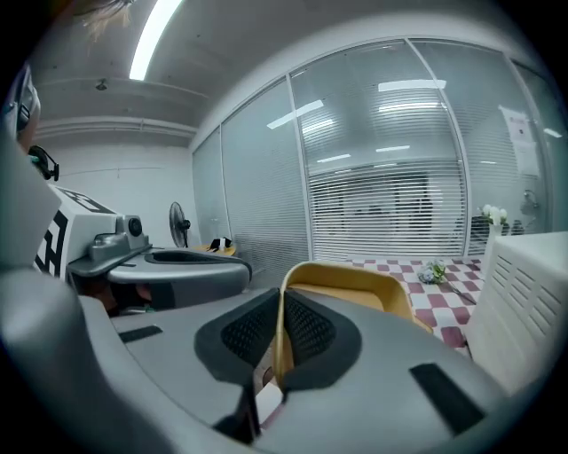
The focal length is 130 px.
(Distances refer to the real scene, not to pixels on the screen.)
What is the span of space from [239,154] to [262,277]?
1.366m

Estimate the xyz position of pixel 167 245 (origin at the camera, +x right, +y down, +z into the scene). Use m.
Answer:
(-2.032, 0.351, 1.859)

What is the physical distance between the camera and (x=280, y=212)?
1.132m

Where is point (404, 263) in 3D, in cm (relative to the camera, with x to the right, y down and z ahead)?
(64.3, 21.1, 56.6)

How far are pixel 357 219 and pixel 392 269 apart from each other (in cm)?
36.3

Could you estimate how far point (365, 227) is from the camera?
76.8 cm

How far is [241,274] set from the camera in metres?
0.098

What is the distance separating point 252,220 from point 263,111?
109.8 cm

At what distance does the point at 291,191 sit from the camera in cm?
103.7

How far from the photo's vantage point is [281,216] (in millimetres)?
1129

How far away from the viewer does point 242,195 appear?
1.374m

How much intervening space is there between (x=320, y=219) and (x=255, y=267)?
939 mm

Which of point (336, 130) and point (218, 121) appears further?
point (218, 121)

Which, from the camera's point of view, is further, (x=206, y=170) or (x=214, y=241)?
(x=206, y=170)

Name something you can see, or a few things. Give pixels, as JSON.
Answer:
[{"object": "yellow container", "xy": [351, 282]}]

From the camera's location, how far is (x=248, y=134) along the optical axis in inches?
46.95

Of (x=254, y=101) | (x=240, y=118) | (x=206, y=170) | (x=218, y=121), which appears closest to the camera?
(x=254, y=101)

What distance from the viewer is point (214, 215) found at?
5.904 ft
